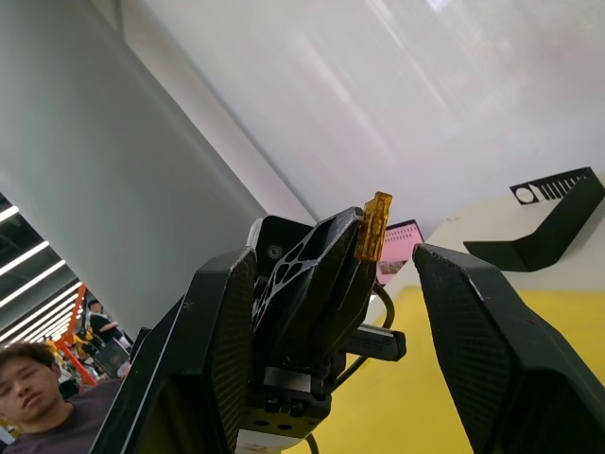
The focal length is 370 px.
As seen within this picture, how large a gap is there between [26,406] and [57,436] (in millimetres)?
111

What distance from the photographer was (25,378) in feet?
3.168

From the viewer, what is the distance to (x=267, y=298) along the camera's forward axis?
12.9 cm

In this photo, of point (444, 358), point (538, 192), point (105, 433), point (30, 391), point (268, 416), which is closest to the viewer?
point (105, 433)

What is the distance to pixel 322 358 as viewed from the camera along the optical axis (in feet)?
0.412

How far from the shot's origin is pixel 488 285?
0.072 meters

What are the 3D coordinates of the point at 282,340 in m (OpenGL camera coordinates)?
(-0.006, -0.036, -0.118)

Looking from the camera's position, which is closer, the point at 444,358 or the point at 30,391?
the point at 444,358

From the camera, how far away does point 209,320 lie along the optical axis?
65 millimetres

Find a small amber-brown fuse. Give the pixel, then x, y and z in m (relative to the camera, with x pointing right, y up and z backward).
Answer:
(376, 228), at (0.019, 0.000, -0.096)

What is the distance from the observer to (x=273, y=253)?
175 mm

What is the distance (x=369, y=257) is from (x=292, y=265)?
0.093 ft

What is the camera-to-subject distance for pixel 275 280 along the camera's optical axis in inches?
5.15

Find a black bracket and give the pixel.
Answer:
(555, 232)

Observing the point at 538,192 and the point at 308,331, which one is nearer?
the point at 308,331

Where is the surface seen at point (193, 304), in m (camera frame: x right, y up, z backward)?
(-0.020, -0.014, -0.069)

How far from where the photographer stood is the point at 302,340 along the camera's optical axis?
117mm

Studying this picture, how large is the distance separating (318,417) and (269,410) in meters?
0.019
